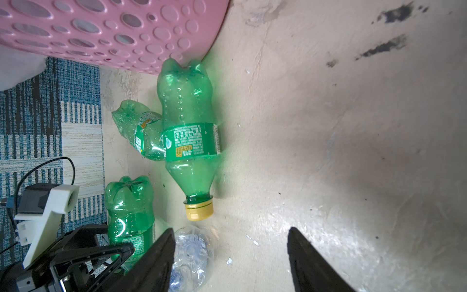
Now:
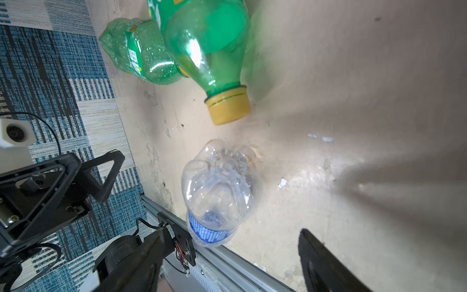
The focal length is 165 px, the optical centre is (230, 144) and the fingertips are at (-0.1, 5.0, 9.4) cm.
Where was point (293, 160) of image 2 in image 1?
[237, 248]
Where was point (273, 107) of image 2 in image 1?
[229, 208]
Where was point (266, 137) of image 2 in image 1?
[223, 225]
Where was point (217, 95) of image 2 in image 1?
[193, 204]
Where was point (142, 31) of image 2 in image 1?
[150, 130]
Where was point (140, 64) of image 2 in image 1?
[142, 148]
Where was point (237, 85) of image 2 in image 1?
[207, 195]
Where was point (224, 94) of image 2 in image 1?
[198, 204]
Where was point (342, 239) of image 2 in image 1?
out of view
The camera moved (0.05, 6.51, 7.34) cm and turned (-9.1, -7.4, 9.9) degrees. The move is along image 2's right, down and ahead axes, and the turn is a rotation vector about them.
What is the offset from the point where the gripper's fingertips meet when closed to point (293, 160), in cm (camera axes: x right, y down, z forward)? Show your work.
Same point in image 1: (237, 248)
Lens distortion: small, but non-square pixels can throw off triangulation
Depth by eye ≈ 13.0 cm
Right of the camera = (x - centre x) × depth / focal length = (293 - 230) × 13.0 / 165 = 5.0 cm
Down from the camera = (y - centre y) × depth / focal length = (160 - 144) × 13.0 / 165 = 1.3 cm
Offset = (right, down, depth) - fingertips = (5.0, 1.3, 13.0) - (-0.1, 5.0, 9.4) = (5.1, -3.7, 3.6) cm
Would closing now pinch that exact spot? no
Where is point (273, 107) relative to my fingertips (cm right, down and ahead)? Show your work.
Same point in image 1: (229, 208)
Lens distortion: small, but non-square pixels can throw off triangulation
Depth by eye ≈ 13.0 cm
Right of the camera ≈ 3.4 cm
Down from the camera ≈ -2.7 cm
Offset = (right, down, depth) - fingertips = (3.4, -2.7, 13.0) - (-0.1, 5.0, 9.4) = (3.5, -7.7, 3.6) cm
Would closing now pinch that exact spot? no
